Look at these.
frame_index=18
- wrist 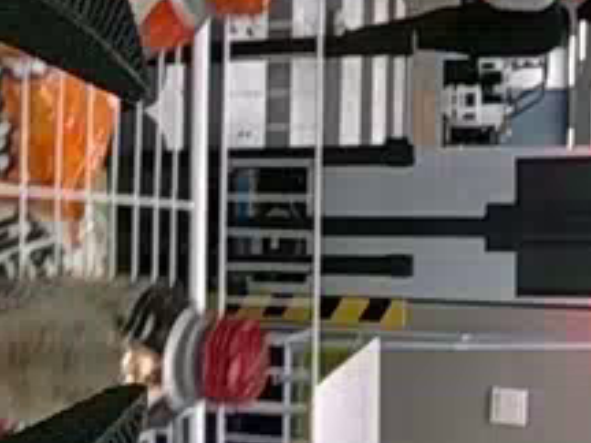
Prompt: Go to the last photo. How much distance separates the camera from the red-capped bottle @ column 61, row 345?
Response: About 0.8 ft

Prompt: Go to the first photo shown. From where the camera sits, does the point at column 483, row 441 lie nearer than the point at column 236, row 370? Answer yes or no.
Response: No

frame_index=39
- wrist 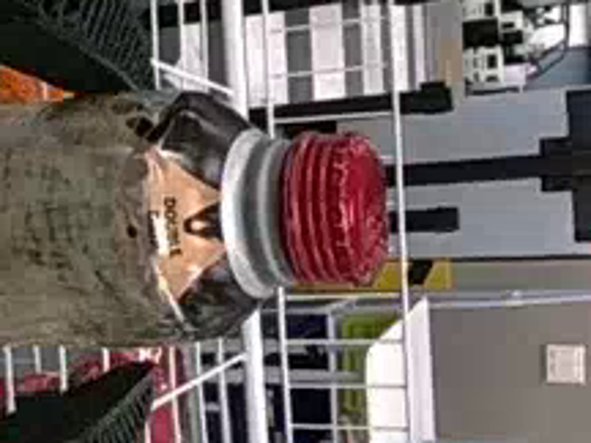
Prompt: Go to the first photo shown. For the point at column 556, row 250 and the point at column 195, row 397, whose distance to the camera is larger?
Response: The point at column 556, row 250

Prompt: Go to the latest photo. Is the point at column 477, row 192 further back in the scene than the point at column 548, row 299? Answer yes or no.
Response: Yes

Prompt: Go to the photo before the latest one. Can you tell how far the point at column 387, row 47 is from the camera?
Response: About 5.4 ft

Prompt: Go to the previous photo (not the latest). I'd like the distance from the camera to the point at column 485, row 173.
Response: About 6.7 ft

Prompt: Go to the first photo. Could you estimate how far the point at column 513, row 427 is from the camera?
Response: About 6.4 ft

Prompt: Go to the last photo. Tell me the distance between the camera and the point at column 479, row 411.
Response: About 6.4 ft

